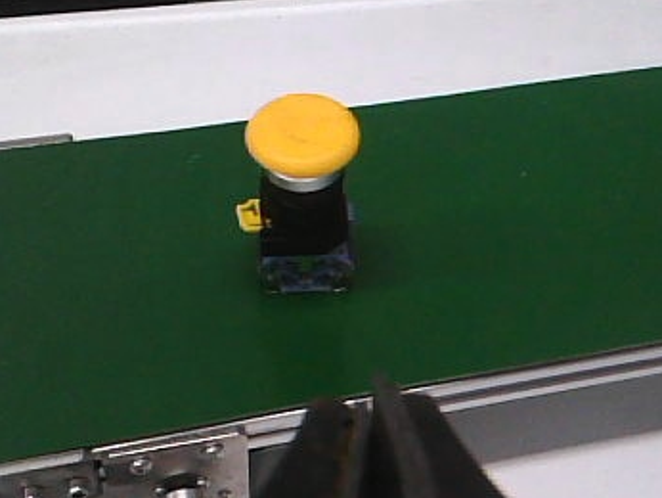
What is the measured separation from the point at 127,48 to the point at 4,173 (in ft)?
0.590

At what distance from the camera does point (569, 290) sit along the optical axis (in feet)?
1.186

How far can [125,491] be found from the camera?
1.074 ft

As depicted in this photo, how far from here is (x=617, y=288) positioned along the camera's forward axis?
0.362m

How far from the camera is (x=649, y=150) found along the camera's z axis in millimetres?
411

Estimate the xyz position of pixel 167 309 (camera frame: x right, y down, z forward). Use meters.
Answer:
(-0.061, 0.023, 0.354)

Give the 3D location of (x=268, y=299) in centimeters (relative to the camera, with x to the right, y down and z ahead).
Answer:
(-2.4, 1.9, 35.7)

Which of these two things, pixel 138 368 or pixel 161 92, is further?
pixel 161 92

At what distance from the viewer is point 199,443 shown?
323 mm

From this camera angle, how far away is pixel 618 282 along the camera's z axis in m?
0.364

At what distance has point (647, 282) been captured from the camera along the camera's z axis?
364mm

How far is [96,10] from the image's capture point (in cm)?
58.3

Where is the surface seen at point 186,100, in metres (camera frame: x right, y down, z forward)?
(-0.081, -0.083, 0.528)

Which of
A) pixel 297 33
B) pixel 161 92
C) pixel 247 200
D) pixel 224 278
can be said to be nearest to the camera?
pixel 224 278

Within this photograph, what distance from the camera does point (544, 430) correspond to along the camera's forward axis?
379mm

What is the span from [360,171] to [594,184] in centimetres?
10.0

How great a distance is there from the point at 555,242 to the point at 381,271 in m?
0.073

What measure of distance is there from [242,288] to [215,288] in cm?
1.0

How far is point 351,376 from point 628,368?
0.105m

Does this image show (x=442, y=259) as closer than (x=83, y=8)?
Yes

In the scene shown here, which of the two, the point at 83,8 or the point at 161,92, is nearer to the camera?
the point at 161,92

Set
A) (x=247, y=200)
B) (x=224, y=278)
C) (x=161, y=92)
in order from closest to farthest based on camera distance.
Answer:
(x=224, y=278), (x=247, y=200), (x=161, y=92)

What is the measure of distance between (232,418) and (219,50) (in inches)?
11.49
